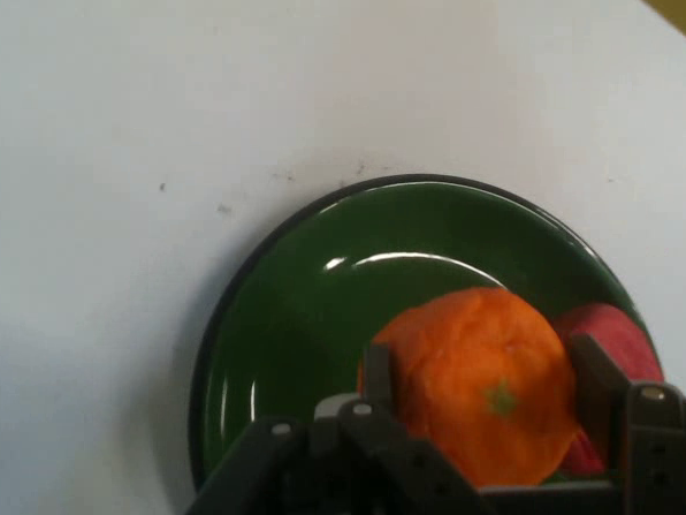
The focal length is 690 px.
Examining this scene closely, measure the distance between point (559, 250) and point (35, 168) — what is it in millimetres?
253

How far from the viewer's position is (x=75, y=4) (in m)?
0.34

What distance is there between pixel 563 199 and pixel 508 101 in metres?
0.06

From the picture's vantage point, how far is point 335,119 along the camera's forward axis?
366 mm

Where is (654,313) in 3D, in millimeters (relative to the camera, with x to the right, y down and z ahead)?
(172, 31, 386)

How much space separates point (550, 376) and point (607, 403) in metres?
0.02

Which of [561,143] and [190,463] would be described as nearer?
[190,463]

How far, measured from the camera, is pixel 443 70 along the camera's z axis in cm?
39.1

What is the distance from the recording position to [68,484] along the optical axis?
293 mm

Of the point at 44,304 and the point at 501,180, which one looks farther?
the point at 501,180

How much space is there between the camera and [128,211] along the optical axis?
32.5 centimetres

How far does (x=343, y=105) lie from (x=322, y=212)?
0.08 m

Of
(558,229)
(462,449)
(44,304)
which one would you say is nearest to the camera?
(462,449)

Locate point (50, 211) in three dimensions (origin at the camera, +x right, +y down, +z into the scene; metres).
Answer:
(-0.131, -0.021, 0.316)

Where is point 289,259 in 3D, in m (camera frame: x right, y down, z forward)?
(-0.025, 0.001, 0.321)

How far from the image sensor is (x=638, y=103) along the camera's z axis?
420mm

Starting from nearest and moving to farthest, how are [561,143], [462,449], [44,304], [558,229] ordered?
[462,449], [44,304], [558,229], [561,143]

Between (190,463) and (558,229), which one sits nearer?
(190,463)

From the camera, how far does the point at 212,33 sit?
359 millimetres

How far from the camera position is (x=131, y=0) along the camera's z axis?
353 mm

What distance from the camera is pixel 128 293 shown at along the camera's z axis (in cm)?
31.7

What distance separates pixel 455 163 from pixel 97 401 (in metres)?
0.21

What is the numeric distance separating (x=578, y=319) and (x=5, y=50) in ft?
0.96
